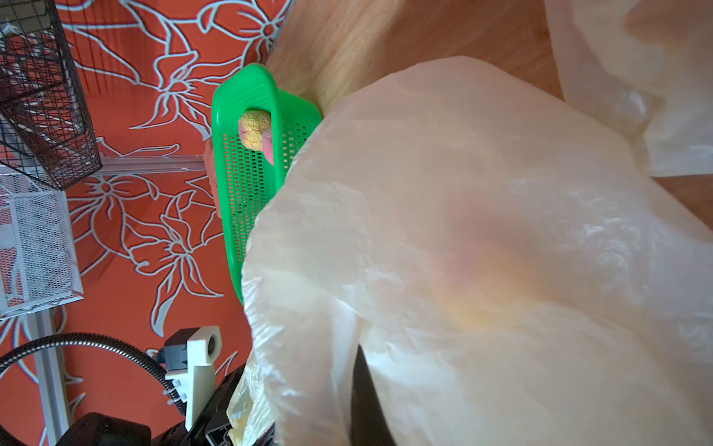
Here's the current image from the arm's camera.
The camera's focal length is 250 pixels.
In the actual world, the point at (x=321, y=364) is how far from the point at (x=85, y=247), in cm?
83.6 centimetres

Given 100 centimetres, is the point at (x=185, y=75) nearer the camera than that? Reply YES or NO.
YES

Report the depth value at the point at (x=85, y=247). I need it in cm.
62.1 centimetres

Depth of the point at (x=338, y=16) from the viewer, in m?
0.318 metres

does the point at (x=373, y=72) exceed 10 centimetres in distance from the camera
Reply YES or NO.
YES

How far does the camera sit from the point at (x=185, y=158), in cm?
77.8 centimetres

